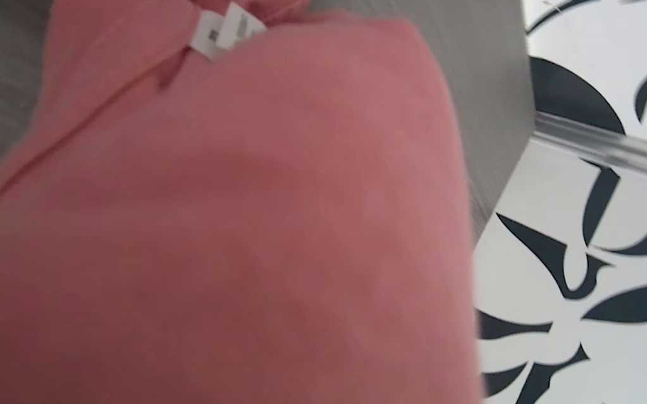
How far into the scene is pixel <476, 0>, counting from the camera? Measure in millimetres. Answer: 348 millimetres
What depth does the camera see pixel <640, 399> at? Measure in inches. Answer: 20.2 inches
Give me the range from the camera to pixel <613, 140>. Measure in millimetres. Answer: 595 millimetres
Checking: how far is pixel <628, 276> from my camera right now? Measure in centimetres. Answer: 55.8 centimetres
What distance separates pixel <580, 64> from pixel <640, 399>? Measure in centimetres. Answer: 40.0 centimetres
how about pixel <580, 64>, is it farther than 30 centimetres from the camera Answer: Yes
